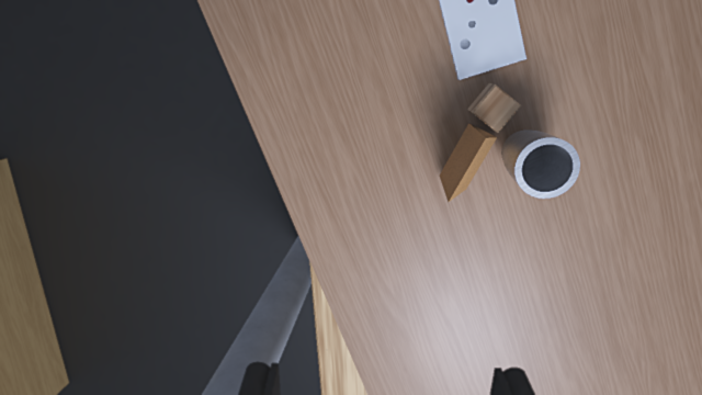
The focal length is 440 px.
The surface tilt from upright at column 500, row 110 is 90 degrees.
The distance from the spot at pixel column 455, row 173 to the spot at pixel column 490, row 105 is 6.6 cm.
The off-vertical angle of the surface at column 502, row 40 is 90 degrees.
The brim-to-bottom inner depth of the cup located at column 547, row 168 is 6.6 cm.
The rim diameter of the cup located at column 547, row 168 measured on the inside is 3.7 cm.
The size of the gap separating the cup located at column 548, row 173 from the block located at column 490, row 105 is 1.4 cm.
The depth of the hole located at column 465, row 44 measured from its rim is 0.5 cm.
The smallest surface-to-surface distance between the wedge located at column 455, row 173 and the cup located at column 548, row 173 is 0.8 cm.
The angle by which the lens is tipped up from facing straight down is 18 degrees.
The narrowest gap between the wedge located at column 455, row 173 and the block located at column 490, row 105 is 0.5 cm.
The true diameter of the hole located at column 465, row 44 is 0.9 cm.
